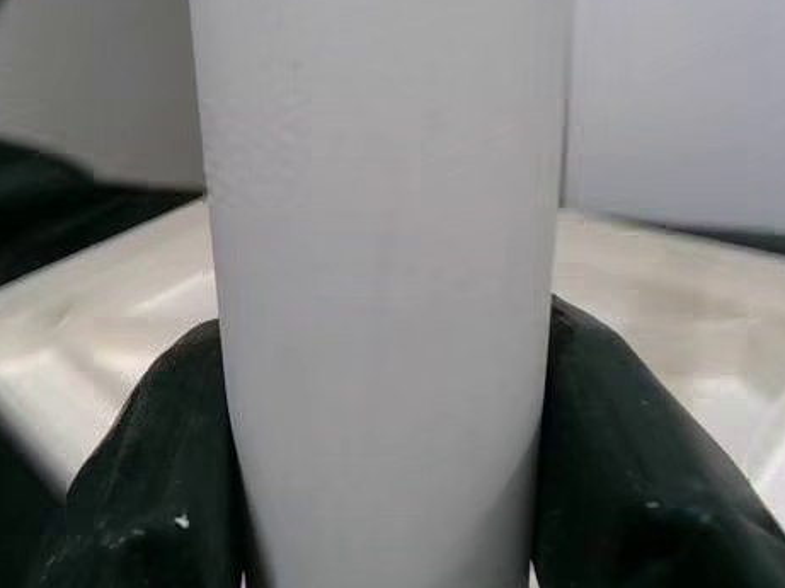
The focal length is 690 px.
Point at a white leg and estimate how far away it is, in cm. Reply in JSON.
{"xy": [375, 256], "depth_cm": 5.9}
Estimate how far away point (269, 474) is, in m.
0.067
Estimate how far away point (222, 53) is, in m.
0.062
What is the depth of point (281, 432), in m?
0.065
